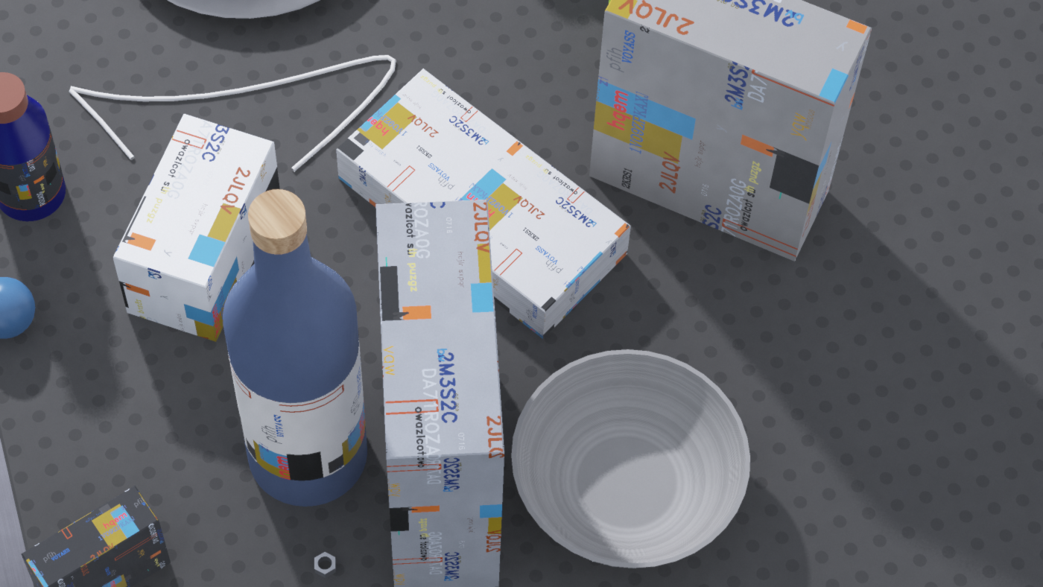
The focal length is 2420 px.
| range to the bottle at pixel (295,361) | 1.35 meters |
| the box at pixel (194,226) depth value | 1.53 meters |
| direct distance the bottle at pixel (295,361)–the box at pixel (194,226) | 0.21 meters |
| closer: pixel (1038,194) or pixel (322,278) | Pixel (322,278) |
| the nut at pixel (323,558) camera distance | 1.50 meters |
